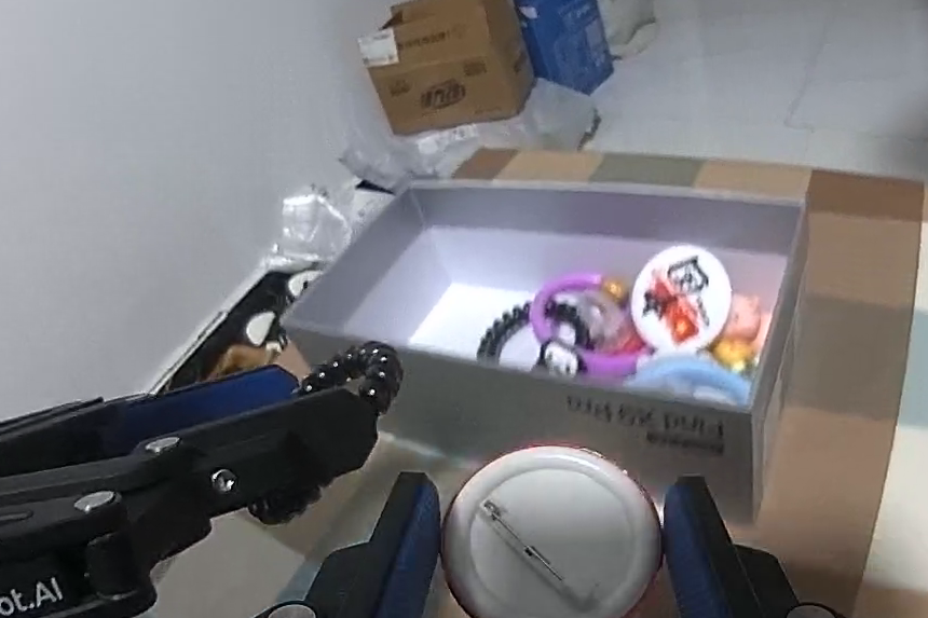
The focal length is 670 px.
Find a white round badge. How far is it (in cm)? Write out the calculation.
Position in the image: (683, 298)
Opposite edges: (679, 246), (682, 351)
Span in the image = √((682 - 679)² + (351 - 246)²) = 105 px
Physical span ≈ 4.1 cm
Depth = focal length · physical span / span in the image = 670 · 4.1 / 105 = 26.2 cm
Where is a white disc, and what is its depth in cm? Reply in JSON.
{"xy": [550, 541], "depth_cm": 11.0}
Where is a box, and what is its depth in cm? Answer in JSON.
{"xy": [449, 59], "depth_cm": 110.1}
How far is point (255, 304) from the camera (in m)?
1.083
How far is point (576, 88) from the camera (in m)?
1.388
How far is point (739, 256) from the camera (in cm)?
24.9
